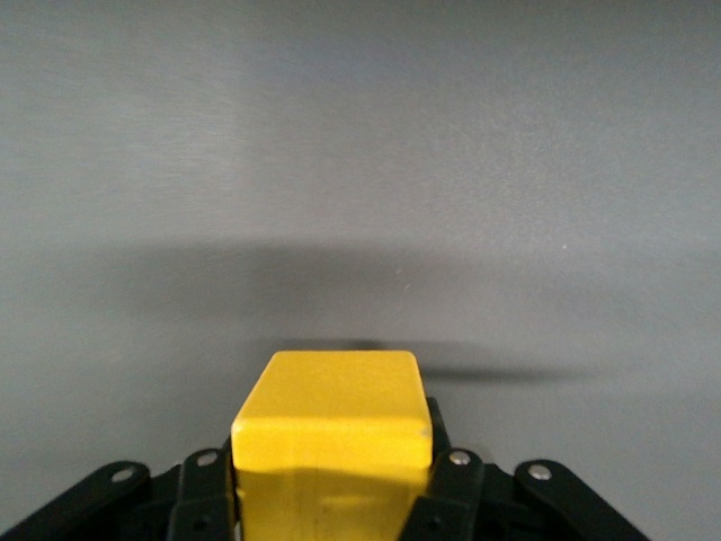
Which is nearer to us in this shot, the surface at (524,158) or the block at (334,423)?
the block at (334,423)
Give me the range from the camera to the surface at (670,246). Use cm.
16.4 cm
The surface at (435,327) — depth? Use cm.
17.6 cm
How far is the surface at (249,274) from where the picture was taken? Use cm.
17.9 cm
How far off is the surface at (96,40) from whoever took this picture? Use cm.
16.7 cm
